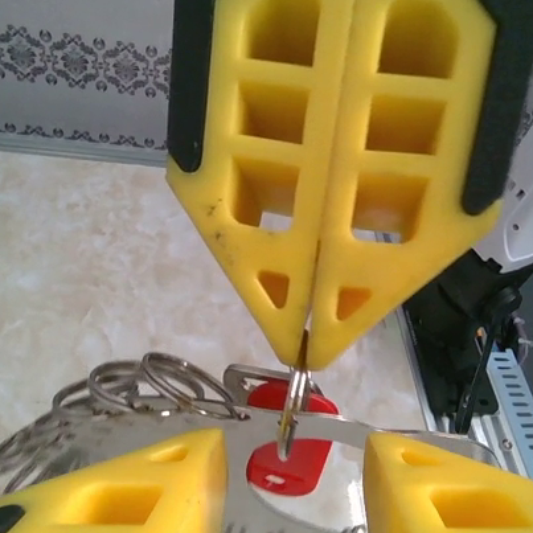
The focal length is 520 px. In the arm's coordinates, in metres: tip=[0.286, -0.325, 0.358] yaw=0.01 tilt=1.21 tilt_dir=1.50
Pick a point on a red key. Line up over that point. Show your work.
Red key: pixel (296, 476)
Spot straight below the gripper: below the image
Error right in the image ≈ 0.008 m
Error up in the image ≈ 0.011 m
Image right, in the arm's axes = (cos(yaw), sin(yaw)) = (cos(0.01), sin(0.01)) = (1.000, 0.010)
Image up, in the arm's axes = (-sin(yaw), cos(yaw)) = (-0.010, 1.000)
Move = error right × image right + error up × image up = 0.008 × (1.000, 0.010) + 0.011 × (-0.010, 1.000) = (0.008, 0.011) m
Target = tip + move = (0.286, -0.325) + (0.008, 0.011) = (0.294, -0.314) m
Length of the move = √(0.008² + 0.011²) = 0.014 m
Already lined up (within 0.02 m)? 0.014 < 0.02, so yes
